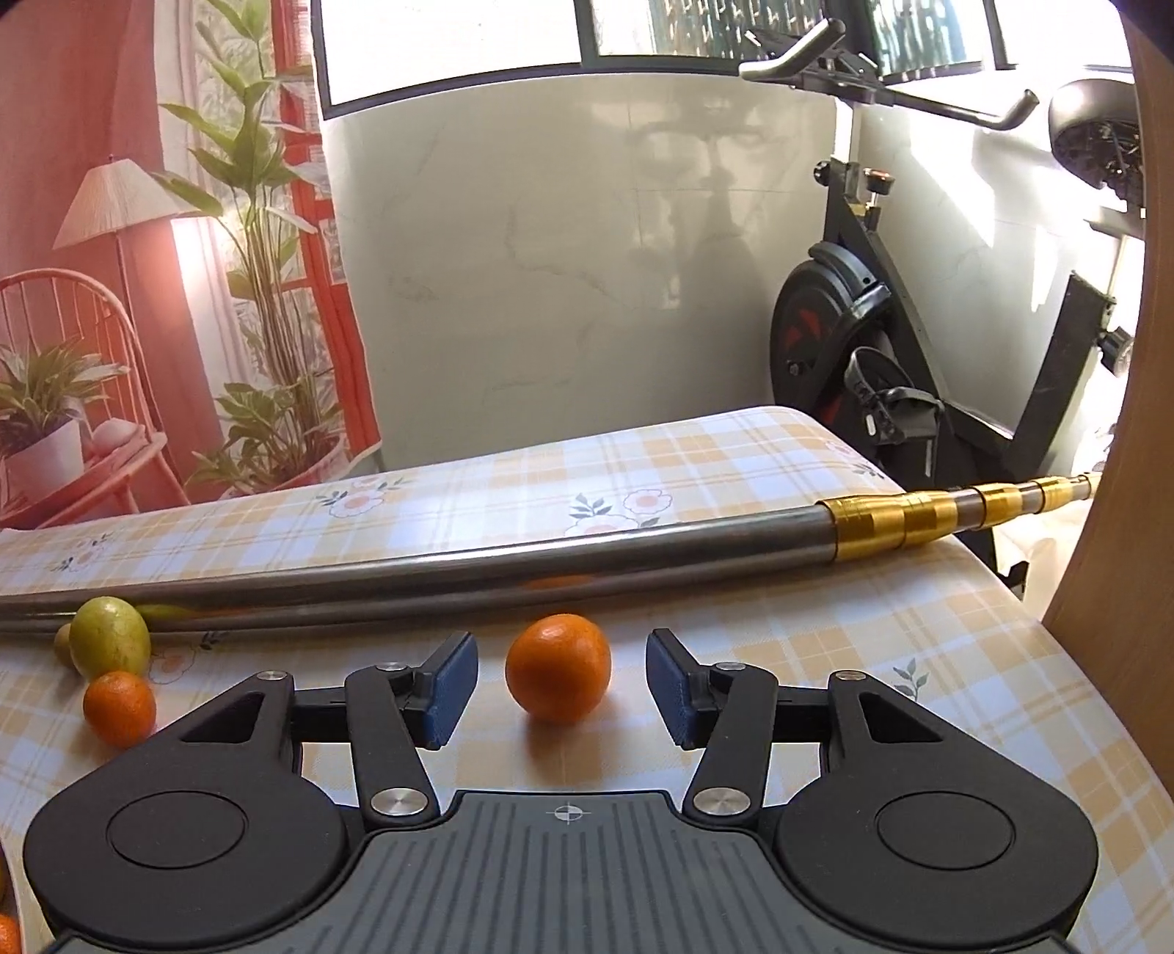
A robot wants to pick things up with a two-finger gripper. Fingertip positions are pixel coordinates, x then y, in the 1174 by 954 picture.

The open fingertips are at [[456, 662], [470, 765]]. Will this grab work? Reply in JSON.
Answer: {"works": false, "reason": "misses"}

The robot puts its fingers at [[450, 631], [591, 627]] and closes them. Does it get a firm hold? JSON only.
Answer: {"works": false, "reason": "misses"}

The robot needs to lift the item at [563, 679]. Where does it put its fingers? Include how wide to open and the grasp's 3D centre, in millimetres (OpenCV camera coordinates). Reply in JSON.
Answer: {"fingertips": [[480, 696], [644, 699]], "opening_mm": 58, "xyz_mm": [-1, 64, 181]}

